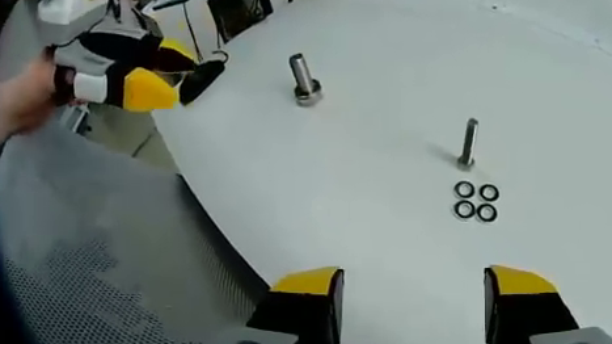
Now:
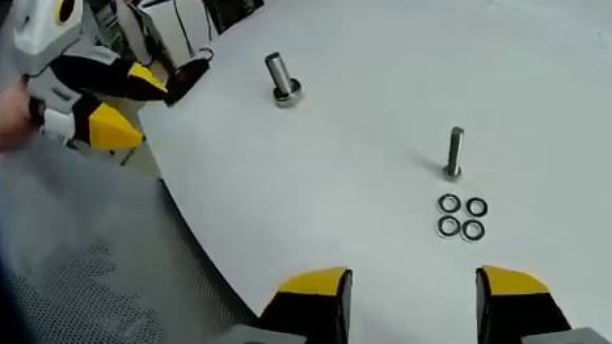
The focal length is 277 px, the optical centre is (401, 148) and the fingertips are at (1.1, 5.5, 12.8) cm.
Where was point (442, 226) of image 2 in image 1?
[458, 209]
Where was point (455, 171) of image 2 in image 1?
[469, 160]
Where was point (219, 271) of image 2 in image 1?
[243, 258]
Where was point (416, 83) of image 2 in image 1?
[428, 83]
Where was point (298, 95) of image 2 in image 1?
[318, 94]
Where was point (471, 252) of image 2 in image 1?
[483, 232]
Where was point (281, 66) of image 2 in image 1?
[303, 66]
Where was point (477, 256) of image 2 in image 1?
[489, 237]
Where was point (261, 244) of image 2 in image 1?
[285, 231]
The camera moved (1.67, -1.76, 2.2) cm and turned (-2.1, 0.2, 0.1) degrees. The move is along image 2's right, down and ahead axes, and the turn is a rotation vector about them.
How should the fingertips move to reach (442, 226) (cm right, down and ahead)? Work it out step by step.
In image 1: (458, 209)
Lens distortion: small
With the camera's turn undone = (458, 209) rotated by (2.1, -0.2, -0.1) degrees = (457, 198)
Parallax in y = 198 - 226 = -28 px
Pixels from centre = 198 - 148 = 50 px
Depth = (focal length × move down - pixels from centre × move ahead) / parallax = (277 × (-1.76) - 50 × 2.2) / (-28) = (-487.52 - 110) / (-28) = -597.52 / (-28) = 21.3 cm
Right of the camera ≈ 3.3 cm
Down from the camera ≈ 6.3 cm
Offset = (right, down, depth) - fingertips = (3.3, 6.3, 21.3) - (1.1, 5.5, 12.8) = (2.2, 0.8, 8.5) cm
Is that point where the fingertips would close? no
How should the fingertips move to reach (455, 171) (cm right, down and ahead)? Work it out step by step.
In image 1: (469, 160)
Lens distortion: small
With the camera's turn undone = (469, 160) rotated by (2.1, -0.2, -0.1) degrees = (468, 150)
Parallax in y = 150 - 171 = -21 px
Pixels from centre = 150 - 148 = 2 px
Depth = (focal length × move down - pixels from centre × move ahead) / parallax = (277 × (-1.76) - 2 × 2.2) / (-21) = (-487.52 - 4.4) / (-21) = -491.92 / (-21) = 23.4 cm
Right of the camera = (x - centre x) × depth / focal length = (455 - 401) × 23.4 / 277 = 4.6 cm
Down from the camera = (y - centre y) × depth / focal length = (171 - 148) × 23.4 / 277 = 1.9 cm
Offset = (right, down, depth) - fingertips = (4.6, 1.9, 23.4) - (1.1, 5.5, 12.8) = (3.5, -3.6, 10.6) cm
Is that point where the fingertips would close? no
